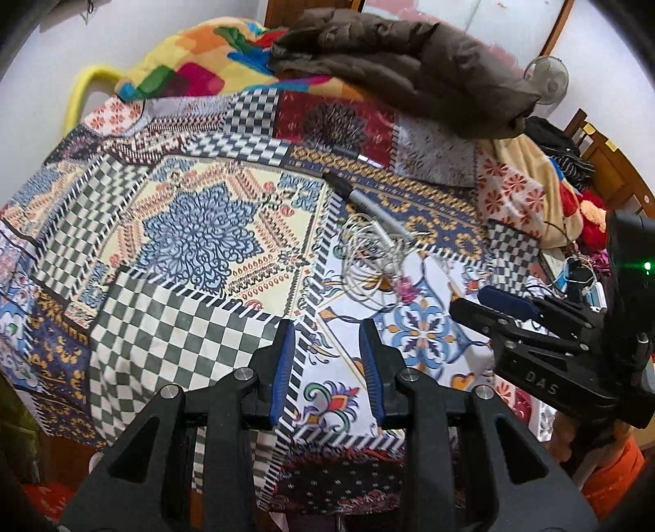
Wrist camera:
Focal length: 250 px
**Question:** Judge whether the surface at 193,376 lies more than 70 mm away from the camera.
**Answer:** Yes

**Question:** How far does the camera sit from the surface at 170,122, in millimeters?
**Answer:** 388 mm

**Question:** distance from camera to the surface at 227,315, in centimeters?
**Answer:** 18.8 cm

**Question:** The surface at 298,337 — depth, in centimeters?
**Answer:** 19.1 cm

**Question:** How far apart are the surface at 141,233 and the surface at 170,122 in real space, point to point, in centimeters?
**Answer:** 34.6 cm

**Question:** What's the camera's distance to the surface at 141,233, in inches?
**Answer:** 8.1 in

